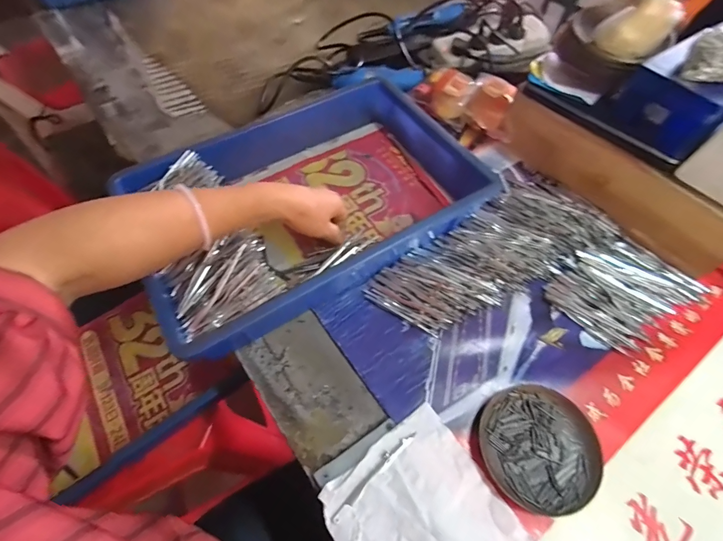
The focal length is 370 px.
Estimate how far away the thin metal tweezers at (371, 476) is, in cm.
35.6
